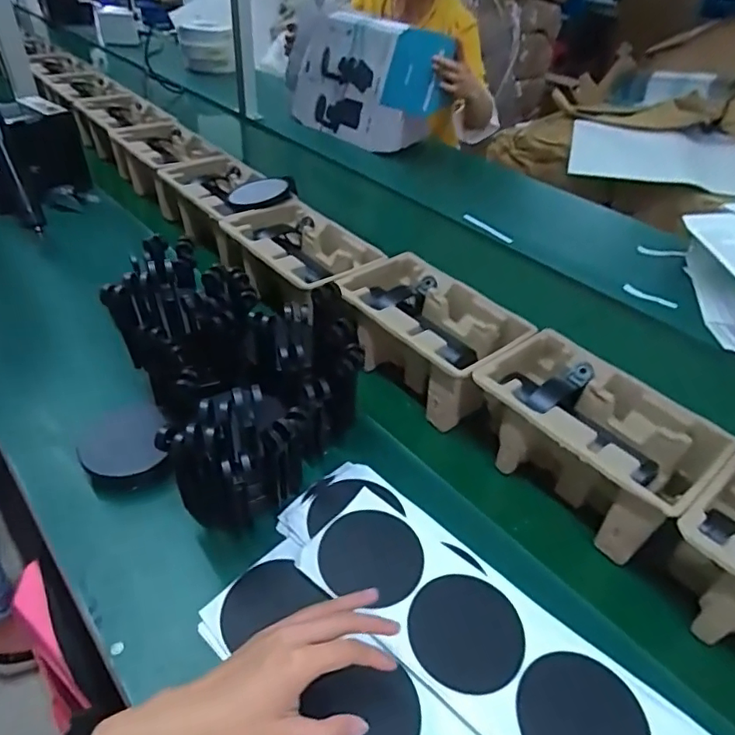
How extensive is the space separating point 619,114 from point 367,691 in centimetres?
225.5

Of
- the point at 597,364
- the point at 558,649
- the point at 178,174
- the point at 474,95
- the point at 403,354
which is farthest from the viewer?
the point at 474,95

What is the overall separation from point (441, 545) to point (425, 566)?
2.9cm

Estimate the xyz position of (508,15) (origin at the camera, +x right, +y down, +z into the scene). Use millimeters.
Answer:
(616, -1537, 2366)

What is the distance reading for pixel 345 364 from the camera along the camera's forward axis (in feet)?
1.73

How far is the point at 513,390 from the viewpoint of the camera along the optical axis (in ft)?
1.84

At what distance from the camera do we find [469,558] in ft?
1.63

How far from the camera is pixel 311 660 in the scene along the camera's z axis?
35.4 centimetres

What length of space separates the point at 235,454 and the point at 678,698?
1.340 feet

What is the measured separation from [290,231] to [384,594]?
53.9cm

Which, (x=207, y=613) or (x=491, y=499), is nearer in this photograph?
(x=207, y=613)

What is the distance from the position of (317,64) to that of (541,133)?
39.45 inches

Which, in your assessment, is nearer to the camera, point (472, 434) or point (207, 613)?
point (207, 613)

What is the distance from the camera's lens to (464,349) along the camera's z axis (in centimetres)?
65.4

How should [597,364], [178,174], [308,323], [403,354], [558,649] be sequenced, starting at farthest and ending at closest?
1. [178,174]
2. [403,354]
3. [597,364]
4. [308,323]
5. [558,649]

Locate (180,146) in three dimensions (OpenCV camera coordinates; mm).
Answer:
(-366, -432, 1045)

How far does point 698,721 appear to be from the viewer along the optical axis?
0.42 metres

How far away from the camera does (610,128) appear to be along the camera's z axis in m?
2.04

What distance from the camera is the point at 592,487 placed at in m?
0.56

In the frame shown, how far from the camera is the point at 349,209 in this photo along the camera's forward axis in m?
1.59

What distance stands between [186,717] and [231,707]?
0.096 ft

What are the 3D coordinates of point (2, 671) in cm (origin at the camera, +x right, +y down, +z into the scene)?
(-70.8, 59.0, 102.3)

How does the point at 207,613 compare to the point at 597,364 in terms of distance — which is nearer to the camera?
the point at 207,613
